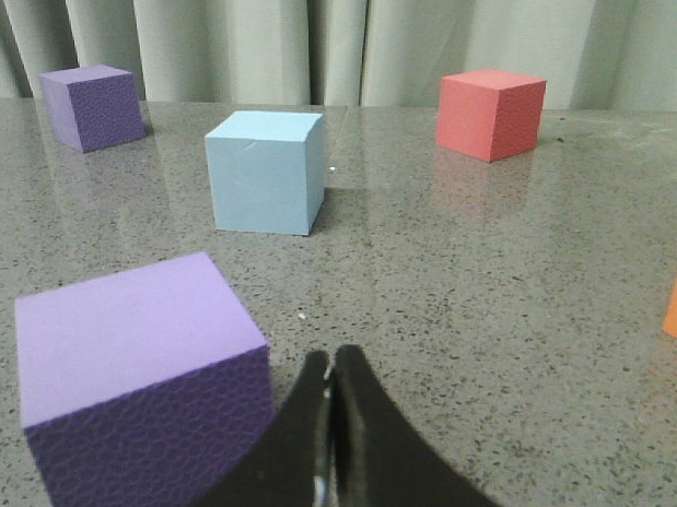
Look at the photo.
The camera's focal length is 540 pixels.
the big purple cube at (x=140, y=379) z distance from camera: 135 mm.
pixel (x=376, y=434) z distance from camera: 81 mm.
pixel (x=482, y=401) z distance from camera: 213 mm.
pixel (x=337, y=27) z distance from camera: 574 mm.
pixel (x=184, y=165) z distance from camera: 443 mm.
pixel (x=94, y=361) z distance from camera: 141 mm.
